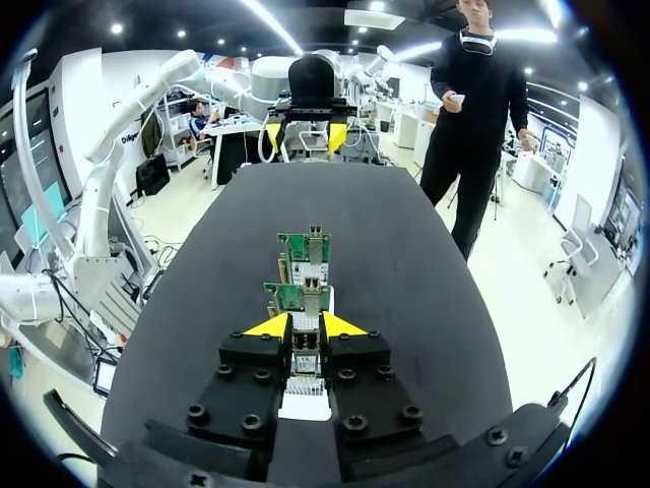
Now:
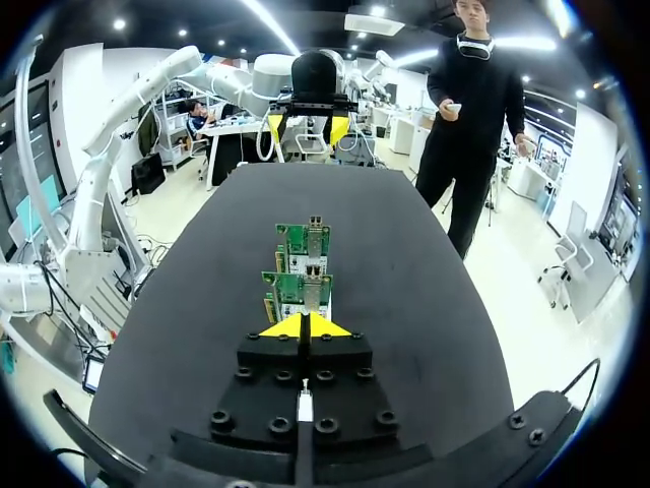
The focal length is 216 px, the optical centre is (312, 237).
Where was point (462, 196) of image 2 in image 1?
[467, 193]
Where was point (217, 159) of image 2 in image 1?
[222, 157]
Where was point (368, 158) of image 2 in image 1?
[372, 153]
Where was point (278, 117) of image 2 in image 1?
[276, 126]
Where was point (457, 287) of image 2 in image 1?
[459, 287]
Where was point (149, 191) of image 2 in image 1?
[154, 192]
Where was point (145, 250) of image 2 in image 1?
[152, 251]
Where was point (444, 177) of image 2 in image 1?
[449, 172]
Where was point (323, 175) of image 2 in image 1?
[326, 175]
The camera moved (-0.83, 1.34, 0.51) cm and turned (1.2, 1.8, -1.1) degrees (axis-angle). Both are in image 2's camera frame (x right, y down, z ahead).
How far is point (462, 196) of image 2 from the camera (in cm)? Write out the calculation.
In image 1: (467, 193)
Lens distortion: too large to triangulate
Estimated depth: about 91.2 cm
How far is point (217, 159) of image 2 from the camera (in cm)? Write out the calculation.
In image 1: (222, 157)
Lens distortion: too large to triangulate
Estimated depth: about 233.8 cm
